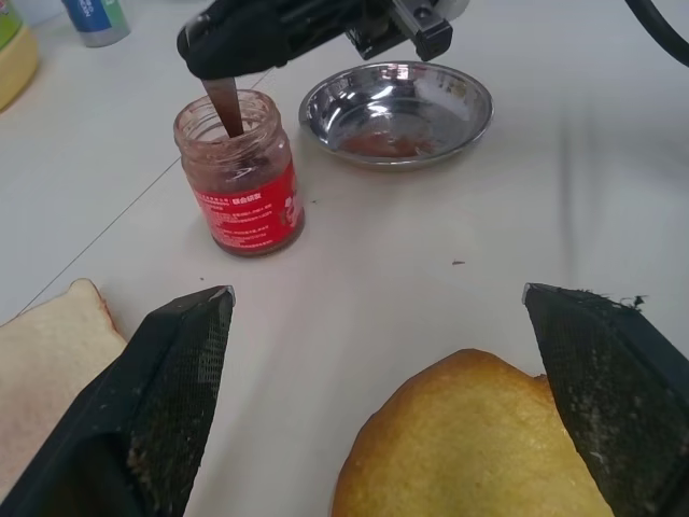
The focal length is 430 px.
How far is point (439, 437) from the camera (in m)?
0.154
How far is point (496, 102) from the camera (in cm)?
33.2
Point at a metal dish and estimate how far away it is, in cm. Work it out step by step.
Location: (403, 113)
Endpoints: (299, 114), (492, 114)
Apparent span = 492 − 299 = 193 px
Real span ≈ 13.5 cm
Depth = focal length × real span ÷ apparent span = 430 × 13.5 ÷ 193 = 30.1 cm
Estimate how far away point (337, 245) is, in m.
0.249
